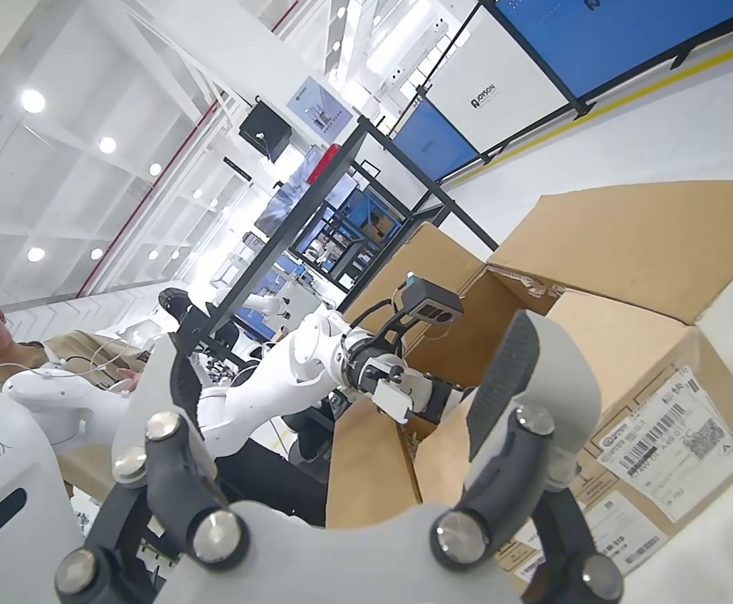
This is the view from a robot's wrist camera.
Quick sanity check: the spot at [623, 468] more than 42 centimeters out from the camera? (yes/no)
No

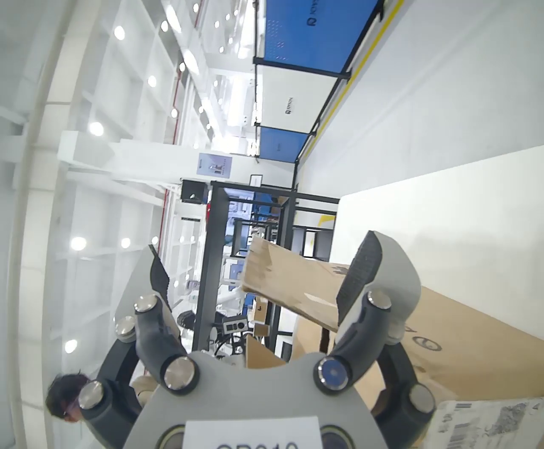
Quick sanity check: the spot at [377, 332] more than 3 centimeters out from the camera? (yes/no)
Yes

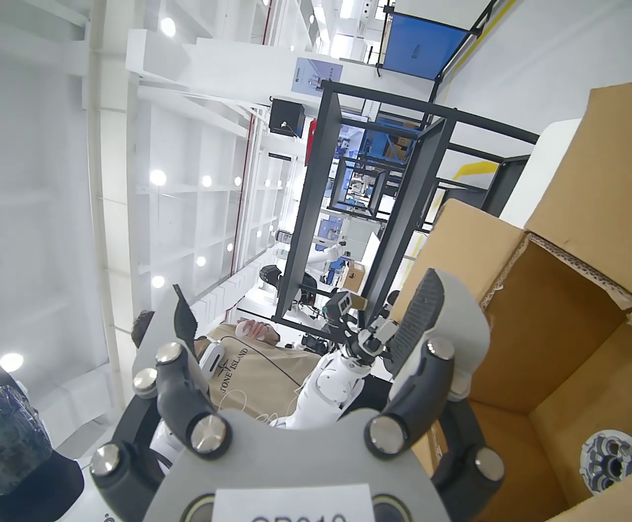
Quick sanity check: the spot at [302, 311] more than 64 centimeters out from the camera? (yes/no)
Yes

